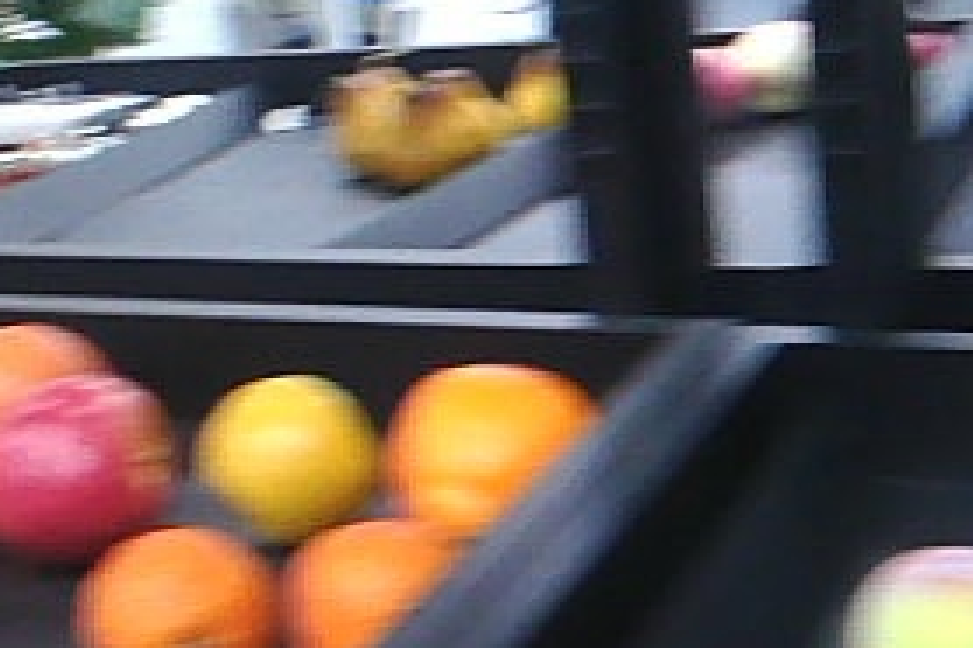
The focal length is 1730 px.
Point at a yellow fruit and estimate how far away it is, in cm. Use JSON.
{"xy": [285, 446], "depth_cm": 83.4}
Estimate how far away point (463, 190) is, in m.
1.379
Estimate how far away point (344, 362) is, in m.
1.002
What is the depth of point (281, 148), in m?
1.792
